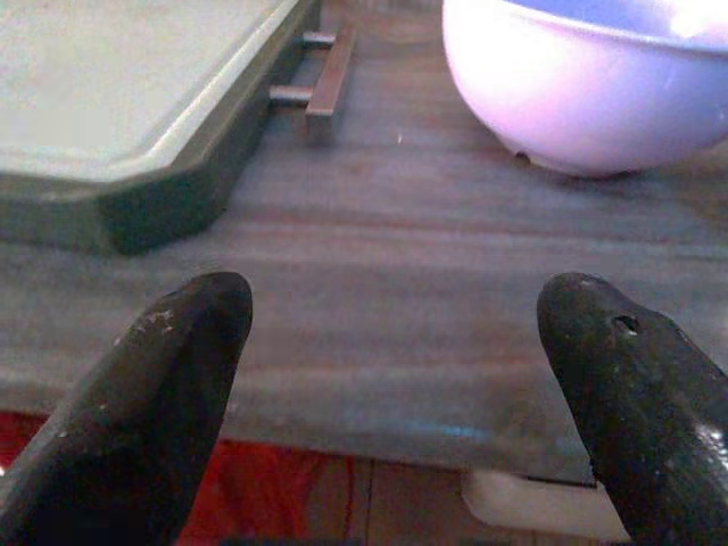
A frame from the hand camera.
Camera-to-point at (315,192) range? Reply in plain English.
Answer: Roughly 0.17 m from the viewpoint.
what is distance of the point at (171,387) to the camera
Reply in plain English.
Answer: Roughly 0.06 m from the viewpoint.
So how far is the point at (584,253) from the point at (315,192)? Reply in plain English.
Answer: Roughly 0.10 m.
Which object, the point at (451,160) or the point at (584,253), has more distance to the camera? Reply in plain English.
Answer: That would be the point at (451,160).
